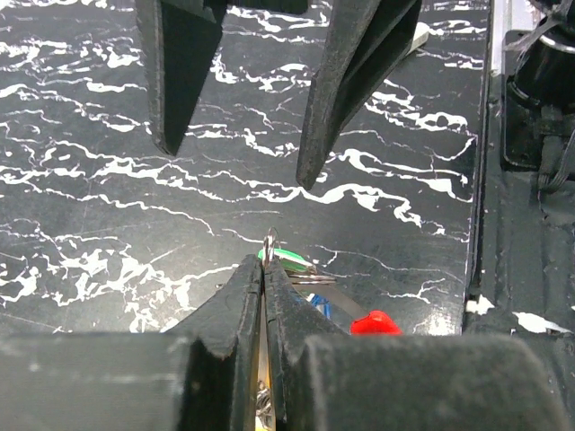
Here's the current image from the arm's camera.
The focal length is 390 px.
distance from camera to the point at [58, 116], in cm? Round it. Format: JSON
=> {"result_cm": 42}
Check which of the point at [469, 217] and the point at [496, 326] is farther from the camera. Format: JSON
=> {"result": "point at [469, 217]"}
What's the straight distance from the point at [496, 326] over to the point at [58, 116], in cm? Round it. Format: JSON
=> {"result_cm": 46}
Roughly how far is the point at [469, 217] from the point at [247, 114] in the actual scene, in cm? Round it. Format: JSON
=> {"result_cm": 23}
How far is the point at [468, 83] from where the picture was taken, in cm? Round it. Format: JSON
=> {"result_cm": 39}
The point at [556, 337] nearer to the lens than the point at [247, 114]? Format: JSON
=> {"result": true}
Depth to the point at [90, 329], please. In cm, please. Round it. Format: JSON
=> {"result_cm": 27}
